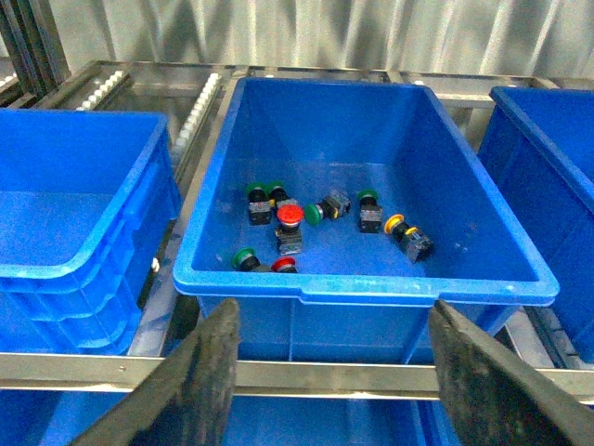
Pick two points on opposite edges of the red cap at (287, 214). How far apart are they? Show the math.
Real span: about 4.1 cm
Opposite edges: (277, 214), (303, 214)
Span in pixels = 303 - 277 = 26 px
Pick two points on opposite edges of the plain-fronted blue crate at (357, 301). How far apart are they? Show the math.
Real span: about 35.2 cm
Opposite edges: (192, 216), (523, 229)
Span in pixels = sqrt((523 - 192)^2 + (229 - 216)^2) = 331 px
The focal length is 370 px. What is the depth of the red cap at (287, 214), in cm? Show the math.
Distance = focal length * real span / span in pixels = 370 * 4.1 / 26 = 58.3 cm
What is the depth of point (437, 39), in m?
1.097
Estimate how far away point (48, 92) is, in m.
1.028
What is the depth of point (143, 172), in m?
0.468
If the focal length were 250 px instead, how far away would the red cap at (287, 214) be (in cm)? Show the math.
Distance = focal length * real span / span in pixels = 250 * 4.1 / 26 = 39.4 cm
